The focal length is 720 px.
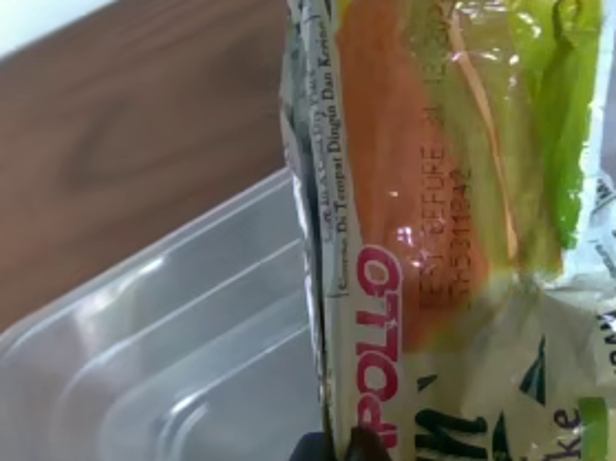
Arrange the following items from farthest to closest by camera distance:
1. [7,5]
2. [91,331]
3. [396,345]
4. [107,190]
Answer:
[7,5]
[107,190]
[91,331]
[396,345]

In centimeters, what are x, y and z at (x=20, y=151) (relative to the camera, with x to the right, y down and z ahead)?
(-14.2, -4.0, 36.0)

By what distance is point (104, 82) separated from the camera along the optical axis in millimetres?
370

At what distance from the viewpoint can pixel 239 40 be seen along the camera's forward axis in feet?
1.205

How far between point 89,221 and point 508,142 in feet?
0.884

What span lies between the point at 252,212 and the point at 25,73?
0.225 meters

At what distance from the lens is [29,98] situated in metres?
0.374

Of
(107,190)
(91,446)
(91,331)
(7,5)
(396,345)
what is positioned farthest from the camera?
(7,5)

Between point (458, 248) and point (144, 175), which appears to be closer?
point (458, 248)

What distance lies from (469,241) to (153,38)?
12.36 inches

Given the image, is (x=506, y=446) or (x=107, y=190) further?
(x=107, y=190)

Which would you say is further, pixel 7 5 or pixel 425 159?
pixel 7 5

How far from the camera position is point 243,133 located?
342 mm

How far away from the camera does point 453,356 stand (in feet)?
0.322

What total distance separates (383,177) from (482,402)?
3.4 centimetres

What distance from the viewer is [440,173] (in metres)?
0.098

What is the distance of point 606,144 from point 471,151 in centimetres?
23.4

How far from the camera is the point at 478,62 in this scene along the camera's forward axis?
9.9 cm

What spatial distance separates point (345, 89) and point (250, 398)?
0.199 metres

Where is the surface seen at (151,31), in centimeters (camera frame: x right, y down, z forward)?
(-8.2, -10.5, 38.0)

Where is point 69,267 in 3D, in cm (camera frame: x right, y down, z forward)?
(-10.8, 1.7, 32.7)

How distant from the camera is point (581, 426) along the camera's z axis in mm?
99

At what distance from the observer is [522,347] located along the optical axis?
0.323ft
